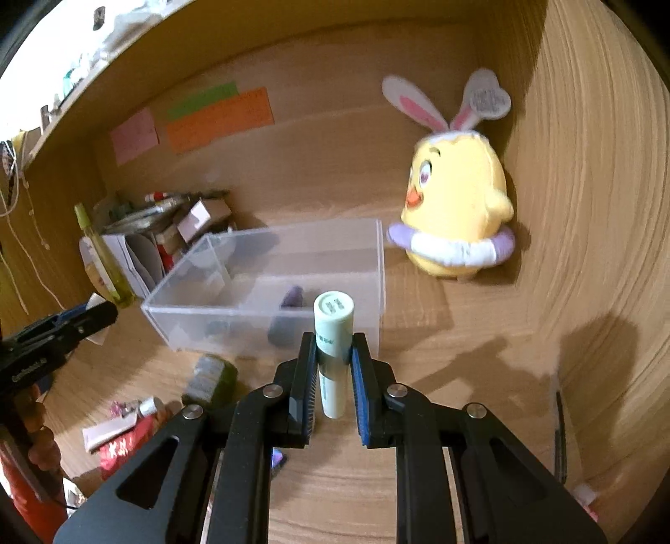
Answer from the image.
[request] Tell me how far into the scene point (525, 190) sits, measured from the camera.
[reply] Depth: 21.9 centimeters.
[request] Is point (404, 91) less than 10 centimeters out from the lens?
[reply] no
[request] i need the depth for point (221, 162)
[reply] Close to 38.5 centimeters.
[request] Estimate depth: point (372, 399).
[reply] About 7.0 centimeters.
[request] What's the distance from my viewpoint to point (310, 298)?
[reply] Depth: 32.6 centimeters.
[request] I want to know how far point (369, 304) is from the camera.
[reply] Its depth is about 29.8 centimeters.
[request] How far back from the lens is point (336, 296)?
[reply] 10.4 centimeters.
